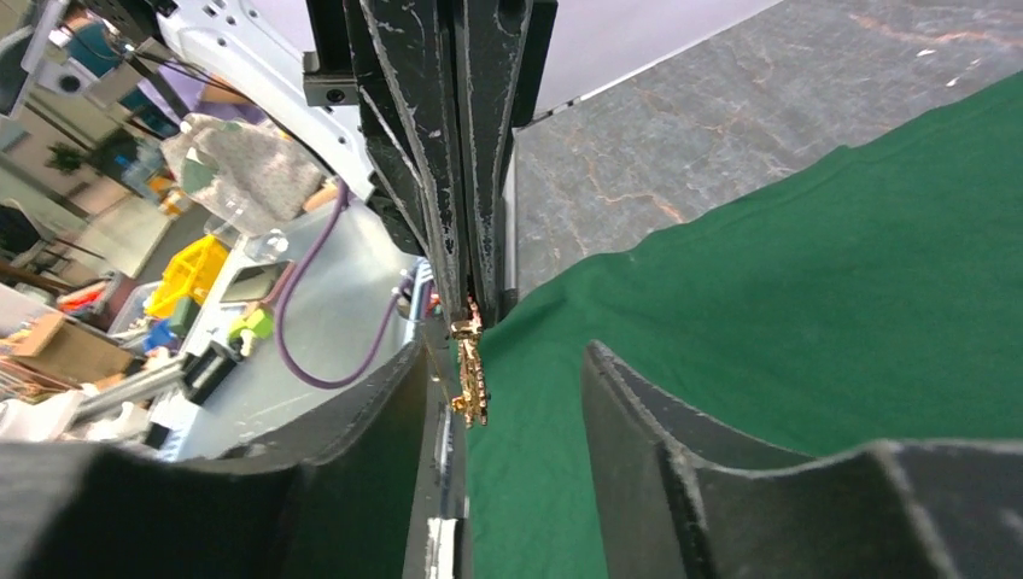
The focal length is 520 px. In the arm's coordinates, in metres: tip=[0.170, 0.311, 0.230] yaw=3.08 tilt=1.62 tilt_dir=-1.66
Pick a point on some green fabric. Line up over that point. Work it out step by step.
Green fabric: at (814, 313)
Going straight down, the gripper lands at: (503, 349)
Error right in the picture ≈ 0.114 m
Error up in the picture ≈ 0.129 m
Picture right, in the arm's axes = (cos(yaw), sin(yaw)) = (cos(3.08), sin(3.08)) = (-0.998, 0.062)
Picture up, in the arm's axes = (-sin(yaw), cos(yaw)) = (-0.062, -0.998)
Move = error right × picture right + error up × picture up = 0.114 × (-0.998, 0.062) + 0.129 × (-0.062, -0.998) = (-0.122, -0.122) m
Target = tip + move = (0.170, 0.311) + (-0.122, -0.122) = (0.048, 0.189) m
Distance to move = √((-0.122)² + (-0.122)²) = 0.173 m
Lined up to begin with (within 0.02 m)? 0.173 ≥ 0.02, so no
